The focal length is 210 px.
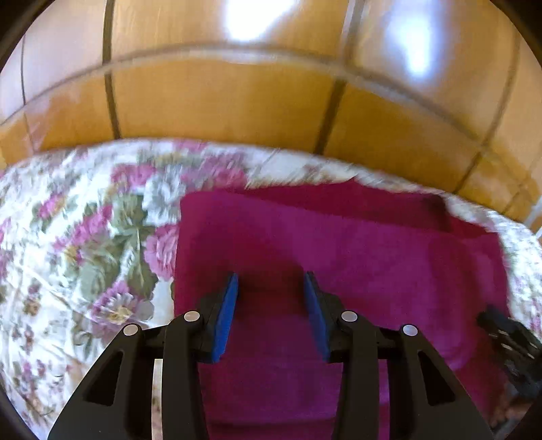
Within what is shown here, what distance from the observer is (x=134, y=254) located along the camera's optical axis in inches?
5.88

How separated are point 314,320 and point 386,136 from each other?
1.160 ft

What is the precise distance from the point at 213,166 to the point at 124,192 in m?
0.11

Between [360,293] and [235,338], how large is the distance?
0.09 metres

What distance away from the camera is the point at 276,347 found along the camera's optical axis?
110 millimetres

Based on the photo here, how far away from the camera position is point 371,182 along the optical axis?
25.3cm

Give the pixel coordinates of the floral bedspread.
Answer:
(84, 237)

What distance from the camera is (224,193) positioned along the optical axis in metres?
0.16

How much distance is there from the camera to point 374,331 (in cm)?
6.5

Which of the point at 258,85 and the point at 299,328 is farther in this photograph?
the point at 258,85

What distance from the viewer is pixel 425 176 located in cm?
35.9

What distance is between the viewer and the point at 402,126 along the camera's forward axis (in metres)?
0.29

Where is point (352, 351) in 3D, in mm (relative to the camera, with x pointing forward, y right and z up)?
(57, 27, -42)

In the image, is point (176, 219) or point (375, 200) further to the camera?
point (375, 200)

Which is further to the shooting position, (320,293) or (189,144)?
(189,144)

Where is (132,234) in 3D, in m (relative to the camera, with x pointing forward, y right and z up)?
(0.159, -0.125, -0.007)

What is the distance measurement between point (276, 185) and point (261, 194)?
0.067 ft

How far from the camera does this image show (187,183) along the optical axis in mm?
206

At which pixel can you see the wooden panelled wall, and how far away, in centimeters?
(236, 101), 28.2 centimeters
